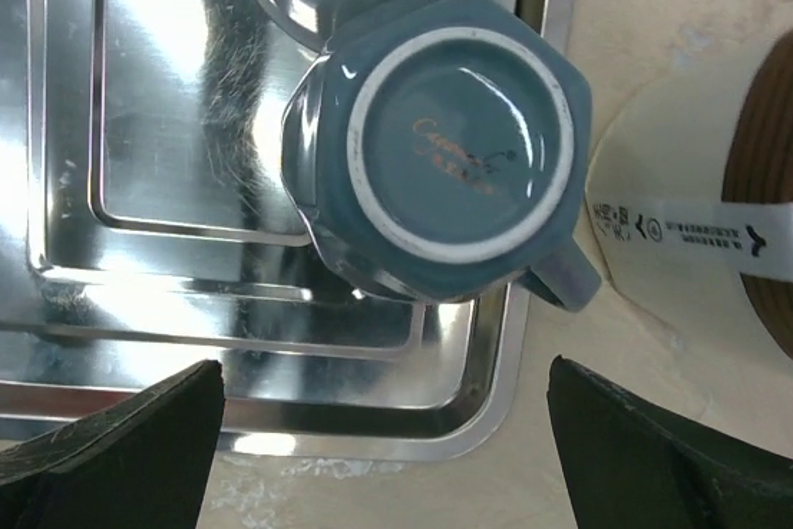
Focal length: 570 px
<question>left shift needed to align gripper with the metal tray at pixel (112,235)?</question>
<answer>yes</answer>
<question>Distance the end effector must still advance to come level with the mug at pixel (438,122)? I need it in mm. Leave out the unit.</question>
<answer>19</answer>
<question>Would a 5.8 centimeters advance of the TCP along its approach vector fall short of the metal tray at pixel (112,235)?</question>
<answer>yes</answer>
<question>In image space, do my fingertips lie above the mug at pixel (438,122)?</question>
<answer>no</answer>
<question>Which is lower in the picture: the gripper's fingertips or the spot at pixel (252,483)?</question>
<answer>the spot at pixel (252,483)</answer>
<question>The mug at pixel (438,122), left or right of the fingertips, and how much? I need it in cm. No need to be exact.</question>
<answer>right: 1</answer>
